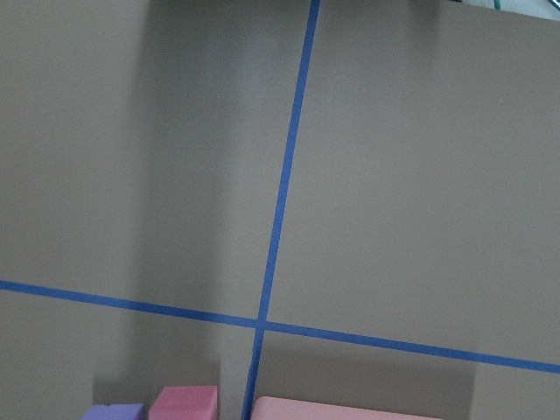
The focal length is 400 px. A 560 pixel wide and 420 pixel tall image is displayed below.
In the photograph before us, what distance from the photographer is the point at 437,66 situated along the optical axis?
0.467 meters

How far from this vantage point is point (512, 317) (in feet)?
1.542

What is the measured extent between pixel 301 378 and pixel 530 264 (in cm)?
29.8

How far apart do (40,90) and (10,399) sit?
0.349m

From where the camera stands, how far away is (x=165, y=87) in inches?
18.02

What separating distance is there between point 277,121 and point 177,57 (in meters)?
0.135

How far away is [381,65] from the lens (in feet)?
1.527

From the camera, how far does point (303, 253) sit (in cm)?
46.2

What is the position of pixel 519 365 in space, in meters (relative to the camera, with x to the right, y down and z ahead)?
(0.280, 0.184, 0.470)

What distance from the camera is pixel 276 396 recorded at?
1.512 ft

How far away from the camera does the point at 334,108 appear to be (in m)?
0.464

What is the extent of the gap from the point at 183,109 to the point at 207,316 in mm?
236

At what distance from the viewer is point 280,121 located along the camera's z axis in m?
0.462

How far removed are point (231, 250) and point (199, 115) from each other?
6.20 inches

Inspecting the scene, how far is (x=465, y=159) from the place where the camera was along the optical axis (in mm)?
468

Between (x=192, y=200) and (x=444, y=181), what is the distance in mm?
292

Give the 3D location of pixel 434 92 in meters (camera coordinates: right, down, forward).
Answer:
(0.179, -0.135, 0.467)

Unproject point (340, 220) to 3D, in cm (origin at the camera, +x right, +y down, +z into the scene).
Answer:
(7.0, 1.4, 46.4)
